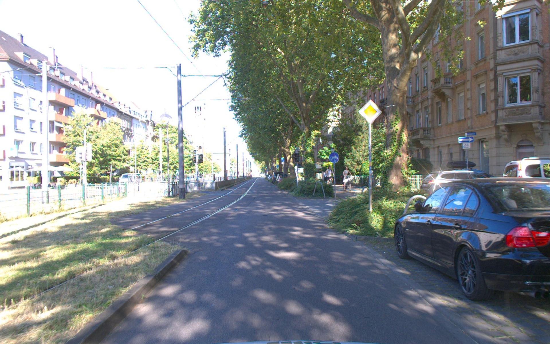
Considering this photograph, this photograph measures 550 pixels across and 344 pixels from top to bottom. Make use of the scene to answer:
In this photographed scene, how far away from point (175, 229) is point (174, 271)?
6.10 m

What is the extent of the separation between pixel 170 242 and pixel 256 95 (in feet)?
99.2

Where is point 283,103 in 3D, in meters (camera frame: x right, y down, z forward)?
(0.33, -5.67, 41.80)

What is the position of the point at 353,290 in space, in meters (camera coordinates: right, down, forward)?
(1.00, 1.57, 6.29)

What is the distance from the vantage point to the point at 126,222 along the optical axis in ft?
50.5

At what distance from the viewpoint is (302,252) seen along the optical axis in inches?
365

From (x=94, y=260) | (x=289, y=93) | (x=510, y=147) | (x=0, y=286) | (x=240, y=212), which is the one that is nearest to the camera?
(x=0, y=286)

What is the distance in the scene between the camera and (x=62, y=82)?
7422 cm

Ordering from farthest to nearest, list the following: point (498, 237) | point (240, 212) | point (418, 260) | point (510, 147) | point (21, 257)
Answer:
point (510, 147) → point (240, 212) → point (21, 257) → point (418, 260) → point (498, 237)

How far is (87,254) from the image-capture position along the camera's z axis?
8971mm

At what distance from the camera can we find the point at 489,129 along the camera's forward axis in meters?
31.1

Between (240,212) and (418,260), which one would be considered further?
(240,212)

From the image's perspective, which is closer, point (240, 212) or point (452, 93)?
point (240, 212)

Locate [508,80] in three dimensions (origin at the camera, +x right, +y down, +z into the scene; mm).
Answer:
(14383, -5315, 29095)

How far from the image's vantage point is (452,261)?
6.28m

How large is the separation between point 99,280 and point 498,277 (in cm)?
536

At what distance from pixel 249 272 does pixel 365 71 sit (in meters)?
21.2

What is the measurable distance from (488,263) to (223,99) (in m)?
21.3

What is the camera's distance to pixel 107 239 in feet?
35.9

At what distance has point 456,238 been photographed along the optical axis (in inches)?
235

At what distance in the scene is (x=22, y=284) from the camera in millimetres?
6488

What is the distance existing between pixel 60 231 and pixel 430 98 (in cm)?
3552

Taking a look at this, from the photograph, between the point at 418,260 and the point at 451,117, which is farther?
the point at 451,117
